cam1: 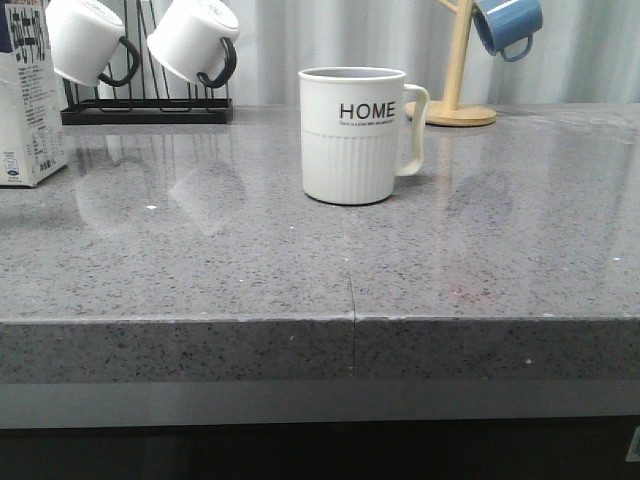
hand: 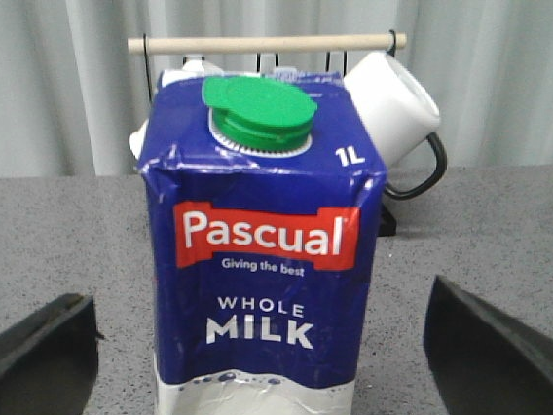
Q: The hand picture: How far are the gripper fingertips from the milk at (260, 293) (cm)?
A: 3.7 cm
